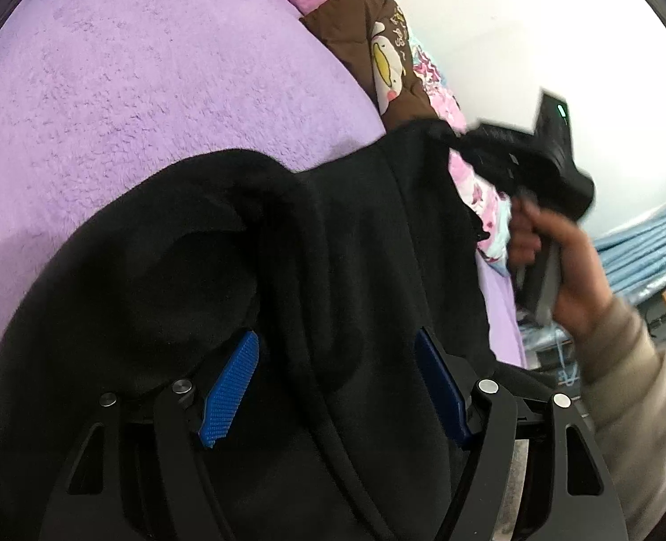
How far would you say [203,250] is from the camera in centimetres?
10.6

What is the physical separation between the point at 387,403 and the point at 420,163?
217 millimetres

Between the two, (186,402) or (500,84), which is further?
(500,84)

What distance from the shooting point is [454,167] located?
27.87 inches

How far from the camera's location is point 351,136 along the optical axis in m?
0.335

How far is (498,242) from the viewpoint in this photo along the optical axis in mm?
961

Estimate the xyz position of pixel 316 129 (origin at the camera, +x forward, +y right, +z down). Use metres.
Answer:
(0.262, -0.017, -0.148)

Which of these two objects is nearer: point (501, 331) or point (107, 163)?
point (107, 163)

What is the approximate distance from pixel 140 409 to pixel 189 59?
0.230 meters

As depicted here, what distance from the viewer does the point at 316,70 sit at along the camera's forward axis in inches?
12.94

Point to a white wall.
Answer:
[538, 35]

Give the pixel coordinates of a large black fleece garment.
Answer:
[347,253]

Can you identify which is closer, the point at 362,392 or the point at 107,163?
the point at 107,163

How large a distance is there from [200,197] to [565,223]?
261 millimetres

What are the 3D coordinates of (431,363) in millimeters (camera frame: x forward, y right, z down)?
(95, 37, 35)

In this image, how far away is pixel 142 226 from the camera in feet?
0.255

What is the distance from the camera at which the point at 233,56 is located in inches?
7.39

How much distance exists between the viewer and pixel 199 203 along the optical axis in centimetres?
9.8

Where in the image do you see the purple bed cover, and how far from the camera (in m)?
(138, 102), 0.105 m

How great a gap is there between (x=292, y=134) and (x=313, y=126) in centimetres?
5.1
